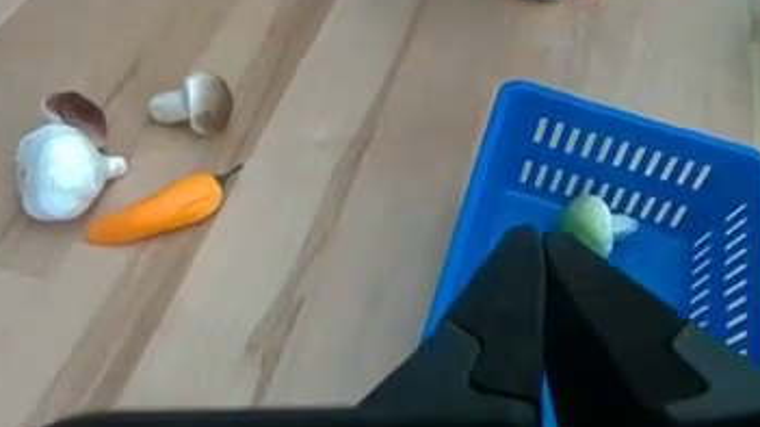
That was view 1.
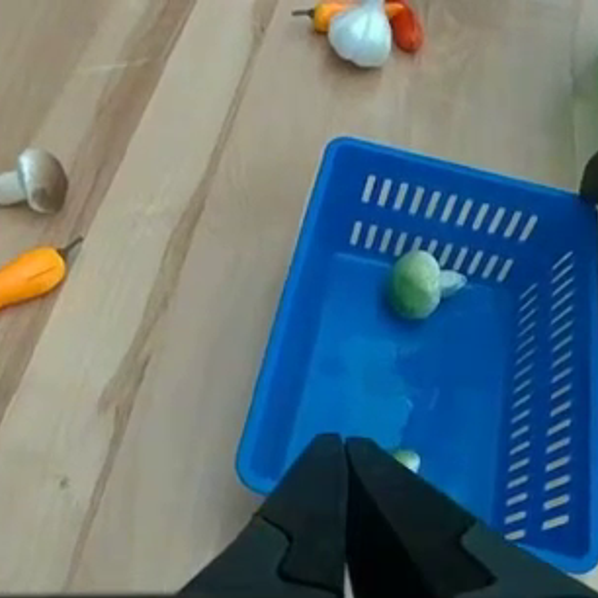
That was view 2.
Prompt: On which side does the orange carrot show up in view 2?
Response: left

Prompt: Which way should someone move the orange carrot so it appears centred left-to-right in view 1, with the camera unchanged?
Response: right

